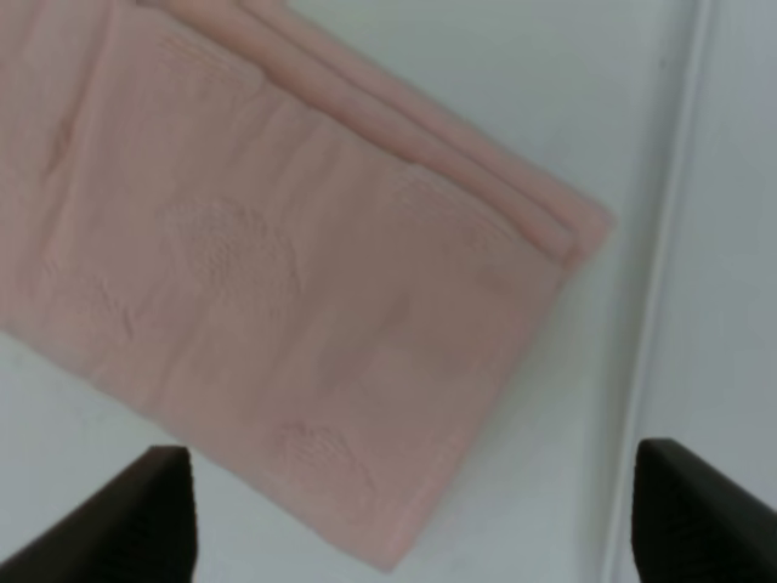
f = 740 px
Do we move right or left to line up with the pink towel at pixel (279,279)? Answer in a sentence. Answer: The pink towel at pixel (279,279) lies to the gripper's left.
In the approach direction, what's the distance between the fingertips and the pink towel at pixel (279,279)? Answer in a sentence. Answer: The gripper's remaining advance to be level with the pink towel at pixel (279,279) is 10.5 cm.
